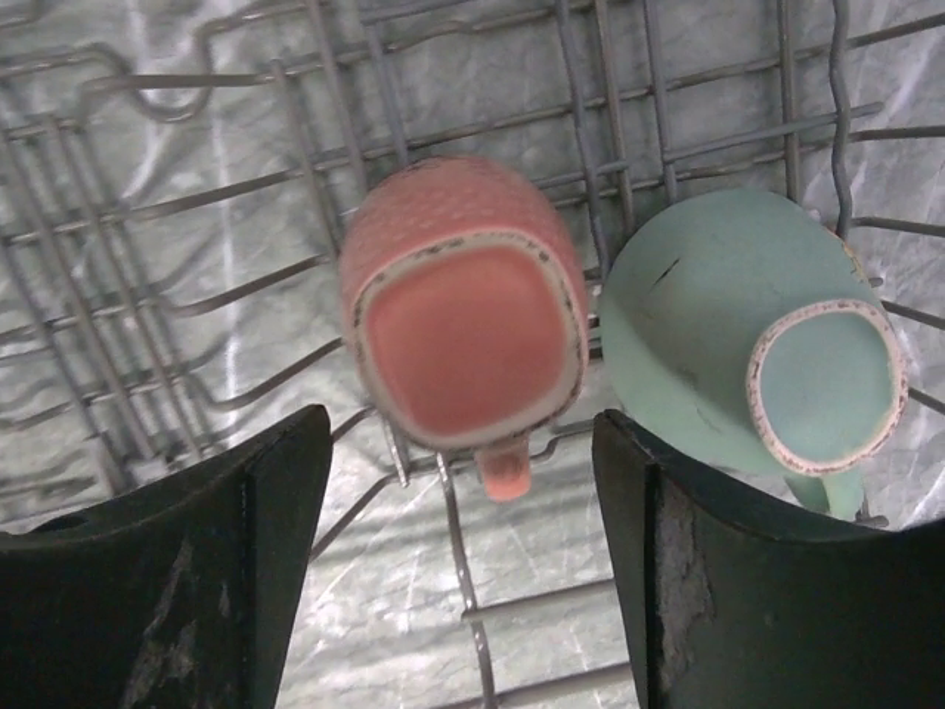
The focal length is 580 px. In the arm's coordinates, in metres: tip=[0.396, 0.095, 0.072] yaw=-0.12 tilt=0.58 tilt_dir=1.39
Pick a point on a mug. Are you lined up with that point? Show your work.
Mug: pixel (753, 353)
Going straight down, the gripper lands at: (467, 342)
Gap right in the picture ≈ 0.068 m
Gap up in the picture ≈ 0.019 m
Picture right, in the arm's axes = (cos(yaw), sin(yaw)) = (cos(-0.12), sin(-0.12)) = (0.993, -0.120)
Picture up, in the arm's axes = (-sin(yaw), cos(yaw)) = (0.120, 0.993)
Move = gap right × picture right + gap up × picture up = 0.068 × (0.993, -0.120) + 0.019 × (0.120, 0.993) = (0.070, 0.011) m
New position = tip + move = (0.396, 0.095) + (0.070, 0.011) = (0.466, 0.106) m
Length of the move = √(0.070² + 0.011²) = 0.071 m
Lined up (within 0.02 m)? 0.071 ≥ 0.02, so no
